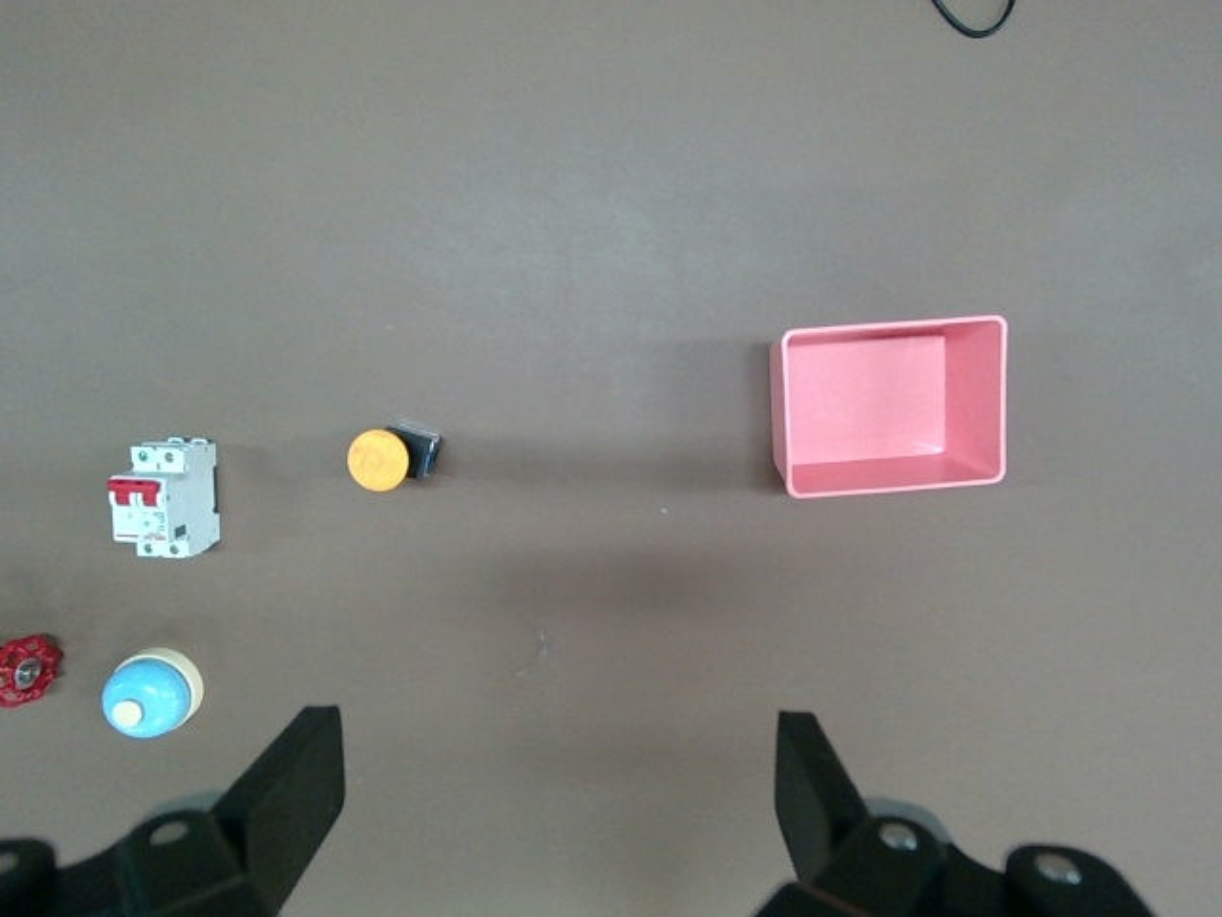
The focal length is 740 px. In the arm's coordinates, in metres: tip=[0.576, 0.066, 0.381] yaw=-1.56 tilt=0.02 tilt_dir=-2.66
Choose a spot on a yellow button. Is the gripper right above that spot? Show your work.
Yellow button: at (379, 463)
Where the gripper would land: (592, 475)
Error right in the image ≈ -0.132 m
Error up in the image ≈ 0.021 m
Image right, in the arm's axes = (cos(yaw), sin(yaw)) = (cos(-1.56), sin(-1.56)) = (0.011, -1.000)
Image up, in the arm's axes = (-sin(yaw), cos(yaw)) = (1.000, 0.011)
Move = error right × image right + error up × image up = -0.132 × (0.011, -1.000) + 0.021 × (1.000, 0.011) = (0.020, 0.132) m
New position = tip + move = (0.576, 0.066) + (0.020, 0.132) = (0.596, 0.198) m
Distance to move = √(0.020² + 0.132²) = 0.134 m
Lined up (within 0.02 m)? 0.134 ≥ 0.02, so no
